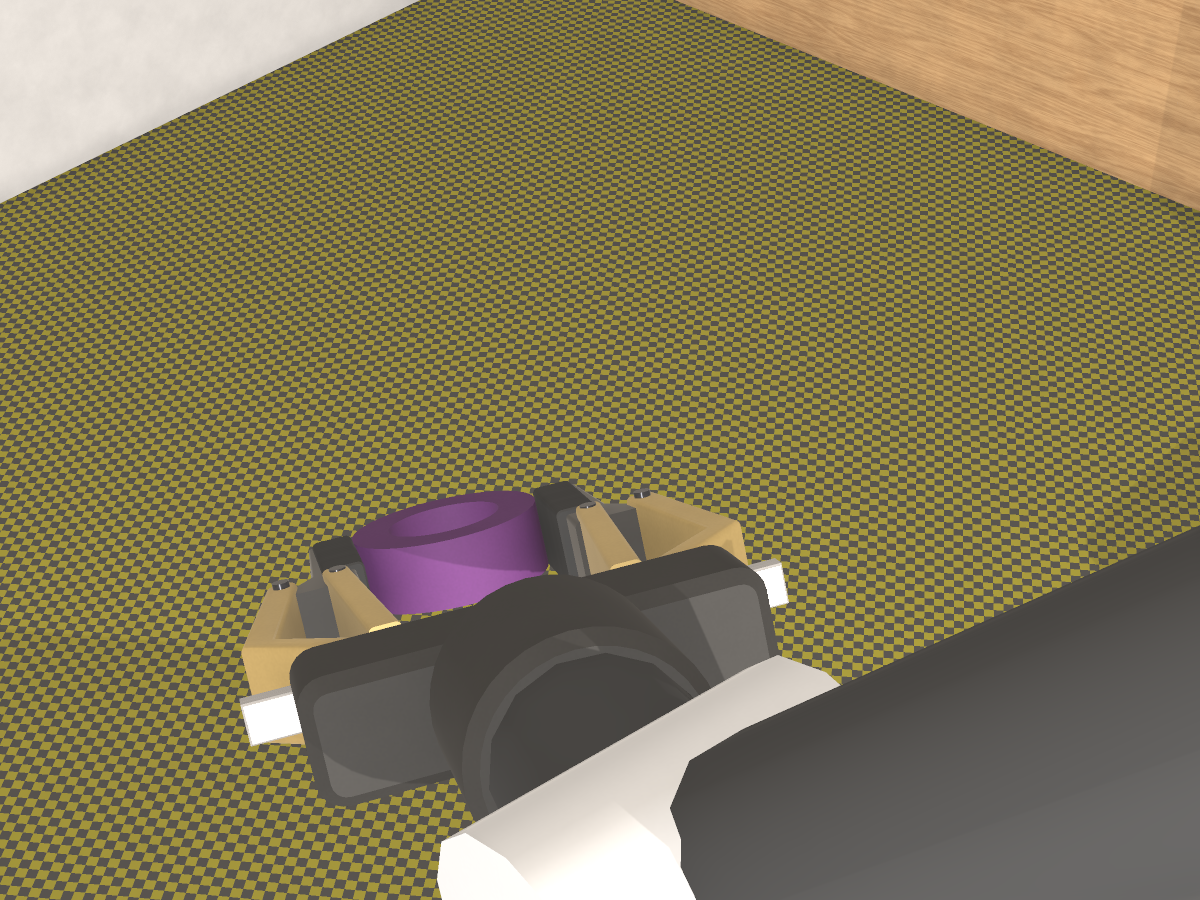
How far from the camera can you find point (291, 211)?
2931mm

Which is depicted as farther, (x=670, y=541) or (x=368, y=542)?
(x=368, y=542)

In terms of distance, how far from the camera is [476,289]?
2.768 meters

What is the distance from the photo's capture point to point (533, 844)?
0.952ft

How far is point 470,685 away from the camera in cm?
38.9

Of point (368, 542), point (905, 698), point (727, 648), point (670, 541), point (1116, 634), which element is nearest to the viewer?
point (1116, 634)

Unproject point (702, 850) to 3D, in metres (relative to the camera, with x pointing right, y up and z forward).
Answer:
(0.015, -0.057, 0.286)

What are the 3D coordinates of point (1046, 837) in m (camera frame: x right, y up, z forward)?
(0.055, -0.048, 0.246)

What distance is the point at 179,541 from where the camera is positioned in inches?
93.71

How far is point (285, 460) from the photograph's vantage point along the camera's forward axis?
249.2 centimetres

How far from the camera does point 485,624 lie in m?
0.407

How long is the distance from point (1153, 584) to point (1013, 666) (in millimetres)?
21

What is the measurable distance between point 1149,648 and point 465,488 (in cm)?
222.0

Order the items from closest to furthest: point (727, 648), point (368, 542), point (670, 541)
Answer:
point (727, 648), point (670, 541), point (368, 542)

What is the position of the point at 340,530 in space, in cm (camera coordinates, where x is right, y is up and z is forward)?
(-31.0, -9.6, 238.9)

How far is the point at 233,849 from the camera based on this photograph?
2020 millimetres

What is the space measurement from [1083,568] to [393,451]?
0.849 metres

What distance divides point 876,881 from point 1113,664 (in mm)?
47

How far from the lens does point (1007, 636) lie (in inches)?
10.13

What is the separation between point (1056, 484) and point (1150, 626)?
2.242 meters

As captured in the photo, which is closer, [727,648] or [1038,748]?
[1038,748]

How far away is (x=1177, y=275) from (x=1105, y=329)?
0.173 metres

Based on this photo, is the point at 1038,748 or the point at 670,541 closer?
the point at 1038,748
